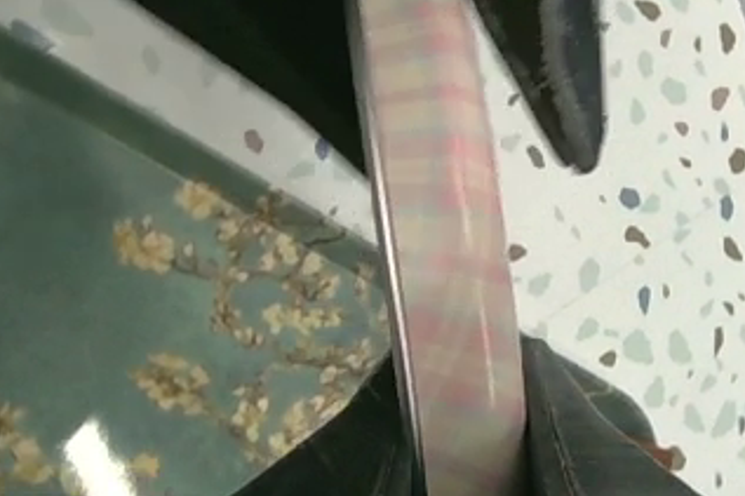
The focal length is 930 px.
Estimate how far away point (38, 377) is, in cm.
33.0
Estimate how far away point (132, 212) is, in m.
0.355
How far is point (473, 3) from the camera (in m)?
0.141
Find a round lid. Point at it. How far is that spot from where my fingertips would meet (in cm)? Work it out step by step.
Where the fingertips would meet: pixel (475, 358), depth ≈ 14.9 cm
Round lid: pixel (431, 139), depth ≈ 10.0 cm
Forward = object depth - fingertip depth = 10.0 - 14.9 = -4.9 cm
Right of the fingertips ≈ -0.4 cm
Down from the fingertips ≈ -2.9 cm
Distance = √(forward² + right² + down²) = √((-4.9)² + (-0.4)² + (-2.9)²) = 5.7 cm
